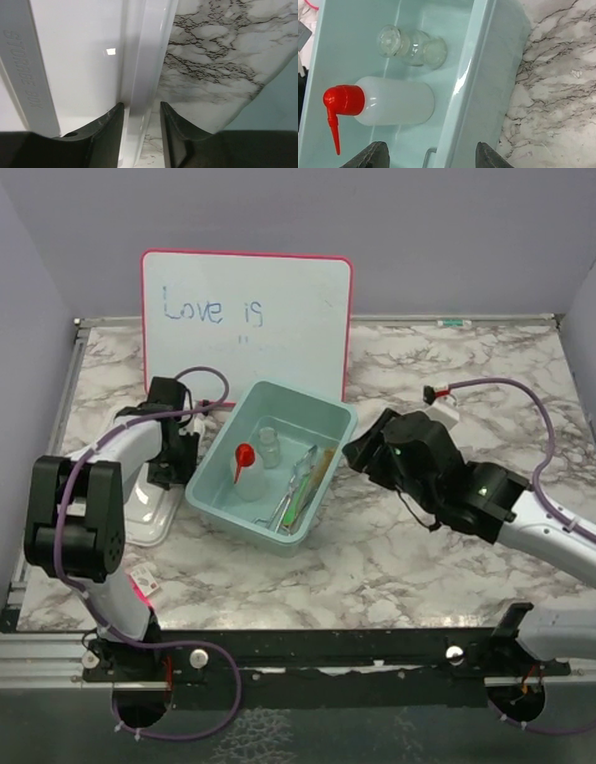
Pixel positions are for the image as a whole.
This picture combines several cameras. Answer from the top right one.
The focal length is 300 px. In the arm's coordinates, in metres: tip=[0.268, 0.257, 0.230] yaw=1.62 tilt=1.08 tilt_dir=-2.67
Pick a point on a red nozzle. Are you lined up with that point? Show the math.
Red nozzle: at (348, 100)
Going straight down, the gripper lands at: (560, 137)
Gap right in the image ≈ -0.174 m
Gap up in the image ≈ 0.042 m
Image right, in the arm's axes = (cos(yaw), sin(yaw)) = (cos(1.62), sin(1.62)) = (-0.049, 0.999)
Image up, in the arm's axes = (-sin(yaw), cos(yaw)) = (-0.999, -0.049)
Move = gap right × image right + gap up × image up = -0.174 × (-0.049, 0.999) + 0.042 × (-0.999, -0.049) = (-0.033, -0.176) m
Goal = tip + move = (0.268, 0.257) + (-0.033, -0.176) = (0.235, 0.081) m
Length of the move = √((-0.033)² + (-0.176)²) = 0.179 m
Lined up (within 0.02 m)? 0.179 ≥ 0.02, so no
